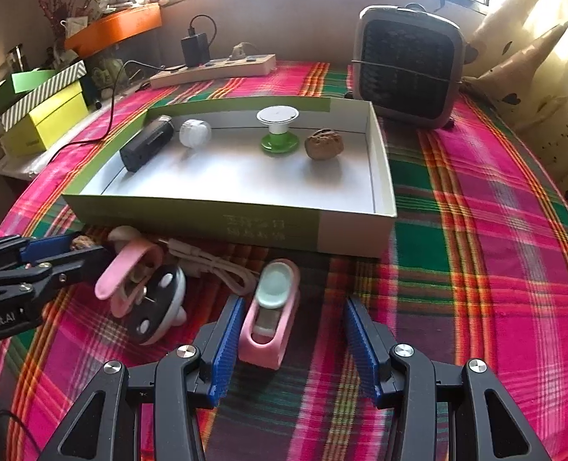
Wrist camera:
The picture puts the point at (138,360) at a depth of 11.0cm.
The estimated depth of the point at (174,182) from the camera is 19.9cm.
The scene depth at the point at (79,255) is 11.6cm.
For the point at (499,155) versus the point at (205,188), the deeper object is the point at (499,155).
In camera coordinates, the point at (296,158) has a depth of 20.7cm.
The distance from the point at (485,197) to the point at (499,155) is 11.2cm.
